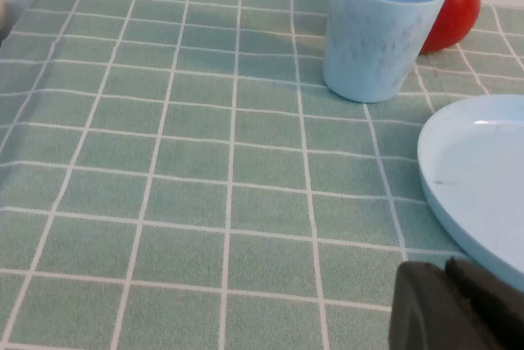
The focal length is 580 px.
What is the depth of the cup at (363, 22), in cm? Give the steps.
True size ≈ 7.1 cm
Opposite edges: (329, 6), (419, 50)
Apparent size = √((419 - 329)² + (50 - 6)²) = 100 px
Depth = focal length × true size / apparent size = 580 × 7.1 / 100 = 41.2 cm
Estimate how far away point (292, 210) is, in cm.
34.7
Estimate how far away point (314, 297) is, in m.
0.299
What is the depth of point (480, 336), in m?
0.086
